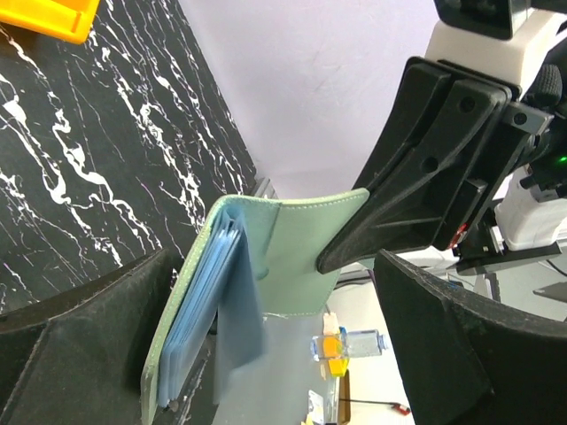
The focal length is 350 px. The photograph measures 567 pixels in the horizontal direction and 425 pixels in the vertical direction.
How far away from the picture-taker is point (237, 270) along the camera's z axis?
0.455ft

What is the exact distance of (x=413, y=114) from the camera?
7.32 inches

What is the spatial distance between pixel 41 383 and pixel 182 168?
45.4 cm

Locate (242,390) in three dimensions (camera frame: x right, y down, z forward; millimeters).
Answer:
(-51, 255, 503)

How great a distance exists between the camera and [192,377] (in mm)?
411

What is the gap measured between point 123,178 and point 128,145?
46 millimetres

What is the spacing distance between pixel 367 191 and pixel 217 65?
0.585 metres

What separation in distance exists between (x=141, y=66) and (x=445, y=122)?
1.399 ft

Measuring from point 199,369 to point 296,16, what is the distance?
0.590 meters

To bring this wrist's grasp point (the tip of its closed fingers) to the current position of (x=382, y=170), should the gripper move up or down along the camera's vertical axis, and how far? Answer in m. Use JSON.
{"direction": "up", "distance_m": 0.043}

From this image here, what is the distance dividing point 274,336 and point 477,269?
1.178ft

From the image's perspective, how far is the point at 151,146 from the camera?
445 mm

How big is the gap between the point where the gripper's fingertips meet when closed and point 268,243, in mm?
21

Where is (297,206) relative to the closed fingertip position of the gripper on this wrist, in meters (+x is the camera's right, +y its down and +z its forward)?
(0.011, -0.022, 0.012)

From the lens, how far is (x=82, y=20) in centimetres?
32.6

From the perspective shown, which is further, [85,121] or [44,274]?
[85,121]

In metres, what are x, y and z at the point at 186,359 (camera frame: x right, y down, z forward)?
(-0.031, 0.049, 0.118)

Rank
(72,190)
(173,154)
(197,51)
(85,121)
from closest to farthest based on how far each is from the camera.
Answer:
(72,190)
(85,121)
(173,154)
(197,51)

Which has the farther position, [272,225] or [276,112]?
[276,112]

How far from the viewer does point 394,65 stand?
2.024 feet

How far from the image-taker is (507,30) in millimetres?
161

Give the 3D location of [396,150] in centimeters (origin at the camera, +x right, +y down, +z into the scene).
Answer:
(6.6, -3.6, 19.1)

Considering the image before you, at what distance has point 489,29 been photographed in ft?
0.547

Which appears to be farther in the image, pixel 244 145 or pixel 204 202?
pixel 244 145

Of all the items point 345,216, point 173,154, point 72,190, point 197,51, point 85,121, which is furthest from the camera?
point 197,51

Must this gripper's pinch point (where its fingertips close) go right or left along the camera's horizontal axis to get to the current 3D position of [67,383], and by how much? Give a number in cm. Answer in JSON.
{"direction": "left", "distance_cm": 4.4}

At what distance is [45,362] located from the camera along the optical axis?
68 millimetres
